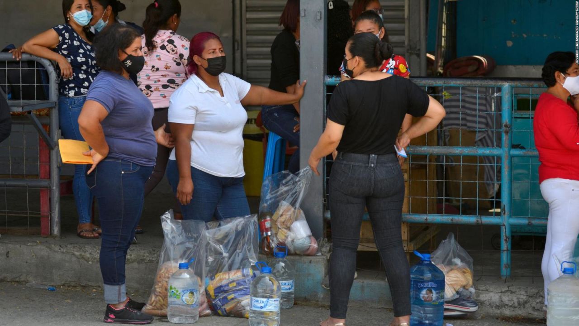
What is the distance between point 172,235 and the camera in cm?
928

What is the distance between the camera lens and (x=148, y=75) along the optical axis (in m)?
10.7

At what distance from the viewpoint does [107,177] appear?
853cm

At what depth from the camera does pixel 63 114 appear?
10.8 m

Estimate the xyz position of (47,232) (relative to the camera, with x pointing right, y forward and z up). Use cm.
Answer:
(-180, 1104, -51)

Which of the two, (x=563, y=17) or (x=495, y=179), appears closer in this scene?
(x=495, y=179)

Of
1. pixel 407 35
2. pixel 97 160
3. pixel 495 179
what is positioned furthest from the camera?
pixel 407 35

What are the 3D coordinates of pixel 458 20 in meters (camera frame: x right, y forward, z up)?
(1.85, 16.34, 1.56)

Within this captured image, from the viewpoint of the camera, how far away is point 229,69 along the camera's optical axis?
631 inches

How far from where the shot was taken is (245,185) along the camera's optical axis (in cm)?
1574

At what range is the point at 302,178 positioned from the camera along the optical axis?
9937 mm

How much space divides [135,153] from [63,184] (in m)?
3.08

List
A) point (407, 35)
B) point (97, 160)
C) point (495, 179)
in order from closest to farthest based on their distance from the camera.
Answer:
point (97, 160) < point (495, 179) < point (407, 35)

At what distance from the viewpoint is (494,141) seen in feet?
31.2

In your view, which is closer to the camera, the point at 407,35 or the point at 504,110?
the point at 504,110

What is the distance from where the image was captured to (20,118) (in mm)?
11227

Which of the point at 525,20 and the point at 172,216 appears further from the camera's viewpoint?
the point at 525,20

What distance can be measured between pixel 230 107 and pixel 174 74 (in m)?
1.43

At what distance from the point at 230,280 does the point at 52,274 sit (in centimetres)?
191

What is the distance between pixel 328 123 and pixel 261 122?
679cm

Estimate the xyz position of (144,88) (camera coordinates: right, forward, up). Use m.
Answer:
(-1.04, 10.70, 0.53)

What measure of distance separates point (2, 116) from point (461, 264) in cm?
305

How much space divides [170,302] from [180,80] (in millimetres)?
2258
